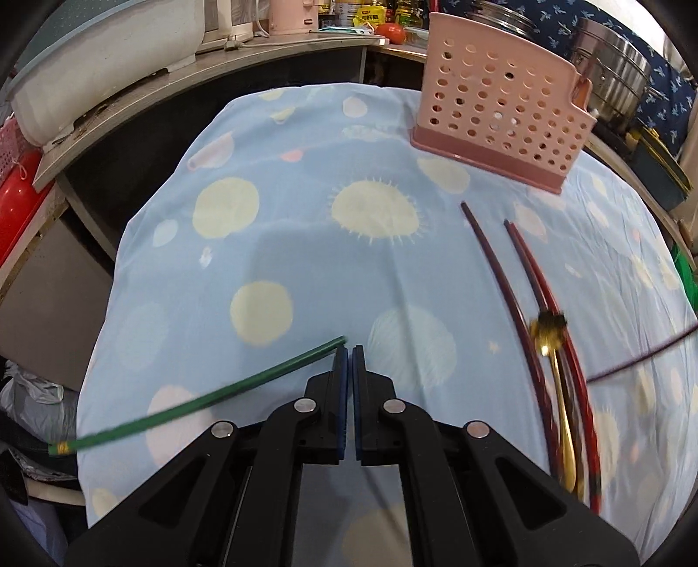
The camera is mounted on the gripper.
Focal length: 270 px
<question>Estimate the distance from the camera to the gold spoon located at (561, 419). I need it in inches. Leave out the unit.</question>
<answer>4.2</answer>
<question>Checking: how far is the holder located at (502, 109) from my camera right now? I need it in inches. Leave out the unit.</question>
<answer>7.0</answer>
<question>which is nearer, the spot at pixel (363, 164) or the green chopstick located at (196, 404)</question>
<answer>green chopstick located at (196, 404)</answer>
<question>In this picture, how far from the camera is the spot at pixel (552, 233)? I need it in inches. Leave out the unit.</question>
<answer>7.3</answer>
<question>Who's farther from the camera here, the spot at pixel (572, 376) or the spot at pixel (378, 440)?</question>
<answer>spot at pixel (572, 376)</answer>
